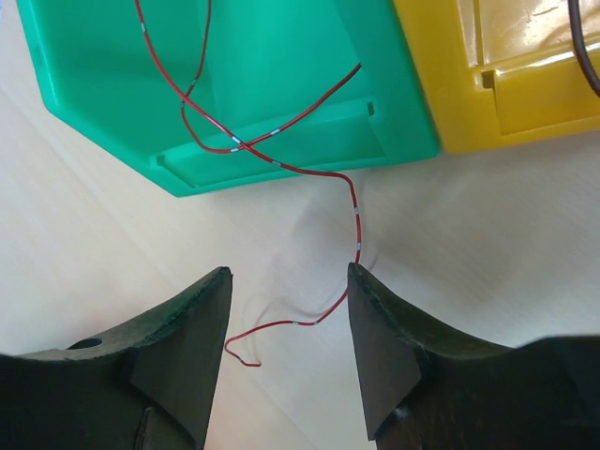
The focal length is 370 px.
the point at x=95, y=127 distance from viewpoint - 136 millimeters
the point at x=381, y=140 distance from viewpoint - 110 millimeters
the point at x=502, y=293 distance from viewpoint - 140 millimeters
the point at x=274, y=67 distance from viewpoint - 165 millimeters
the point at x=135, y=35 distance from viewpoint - 152 millimeters
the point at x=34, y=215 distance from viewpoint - 313 millimeters
